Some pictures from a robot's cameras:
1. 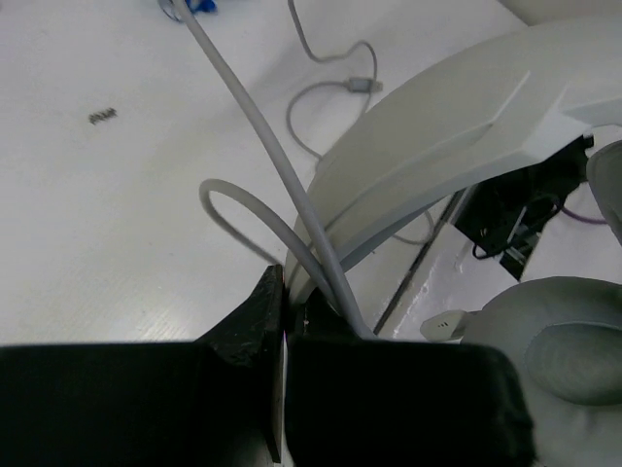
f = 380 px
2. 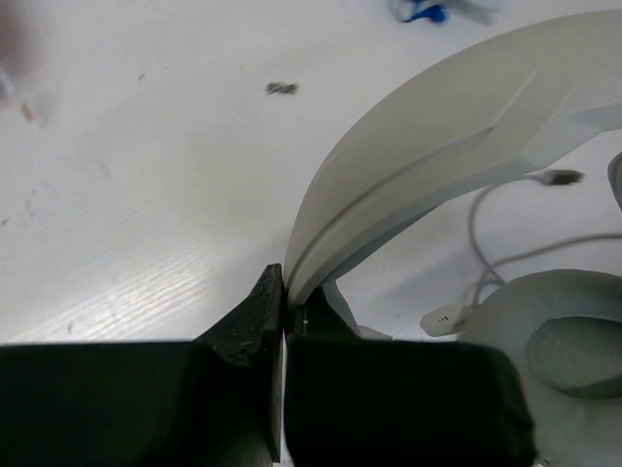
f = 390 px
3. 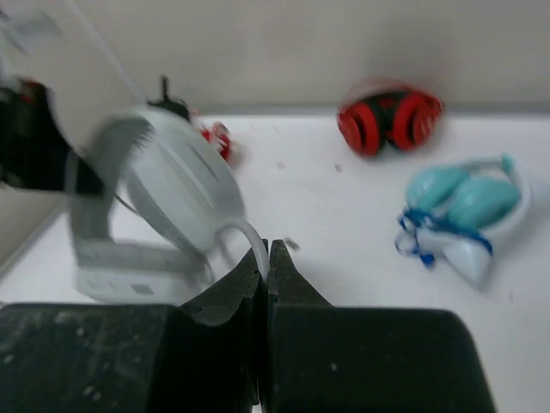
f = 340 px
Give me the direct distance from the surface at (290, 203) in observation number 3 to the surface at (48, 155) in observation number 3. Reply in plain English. The distance of the surface at (290, 203) in observation number 3 from the surface at (48, 155) in observation number 3 is about 34.8 centimetres.
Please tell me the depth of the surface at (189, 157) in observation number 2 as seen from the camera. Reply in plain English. The depth of the surface at (189, 157) in observation number 2 is 33.8 centimetres.
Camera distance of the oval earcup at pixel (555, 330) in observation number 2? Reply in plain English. The z-distance from the camera to the oval earcup at pixel (555, 330) in observation number 2 is 17.8 centimetres.
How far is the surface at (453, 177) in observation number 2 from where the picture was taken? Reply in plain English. The z-distance from the camera to the surface at (453, 177) in observation number 2 is 7.8 centimetres.
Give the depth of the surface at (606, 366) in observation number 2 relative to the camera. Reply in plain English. The distance between the lens and the surface at (606, 366) in observation number 2 is 16.2 centimetres.
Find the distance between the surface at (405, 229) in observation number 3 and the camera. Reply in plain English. By my estimate, the surface at (405, 229) in observation number 3 is 45.7 centimetres from the camera.
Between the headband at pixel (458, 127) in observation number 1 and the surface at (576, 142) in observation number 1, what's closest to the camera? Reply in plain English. Of the headband at pixel (458, 127) in observation number 1 and the surface at (576, 142) in observation number 1, nearest the camera position is the headband at pixel (458, 127) in observation number 1.
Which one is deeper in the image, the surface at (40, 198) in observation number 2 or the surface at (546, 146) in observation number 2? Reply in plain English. Of the surface at (546, 146) in observation number 2 and the surface at (40, 198) in observation number 2, the one sitting further away is the surface at (40, 198) in observation number 2.
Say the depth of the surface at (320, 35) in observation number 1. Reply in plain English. The surface at (320, 35) in observation number 1 appears at a camera distance of 51.1 centimetres.
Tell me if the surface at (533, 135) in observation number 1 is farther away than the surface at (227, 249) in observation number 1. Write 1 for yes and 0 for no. 0
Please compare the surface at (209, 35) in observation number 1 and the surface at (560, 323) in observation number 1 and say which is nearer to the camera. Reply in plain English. Between the surface at (209, 35) in observation number 1 and the surface at (560, 323) in observation number 1, the one more in the foreground is the surface at (560, 323) in observation number 1.
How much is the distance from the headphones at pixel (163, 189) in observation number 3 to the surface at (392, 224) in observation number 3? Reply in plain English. Straight-line distance, the headphones at pixel (163, 189) in observation number 3 to the surface at (392, 224) in observation number 3: 34.2 centimetres.
